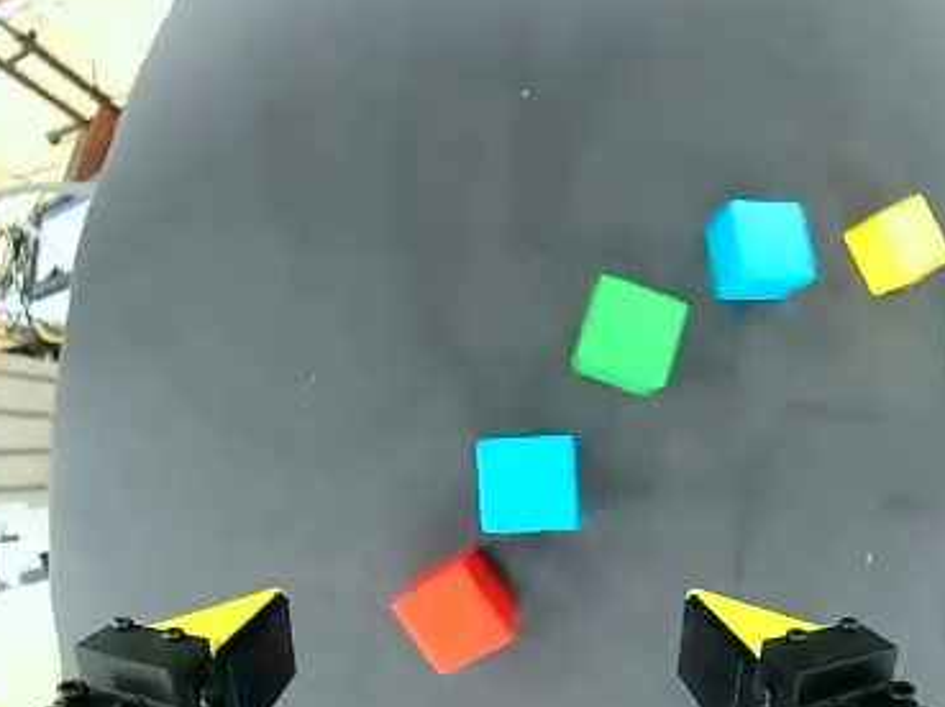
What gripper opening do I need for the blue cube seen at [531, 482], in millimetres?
31
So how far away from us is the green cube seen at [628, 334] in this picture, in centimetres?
16.5
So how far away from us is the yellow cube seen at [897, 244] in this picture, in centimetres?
16.3
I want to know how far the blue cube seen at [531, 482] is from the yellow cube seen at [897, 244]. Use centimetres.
16.9
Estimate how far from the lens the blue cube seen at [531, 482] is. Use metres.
0.165
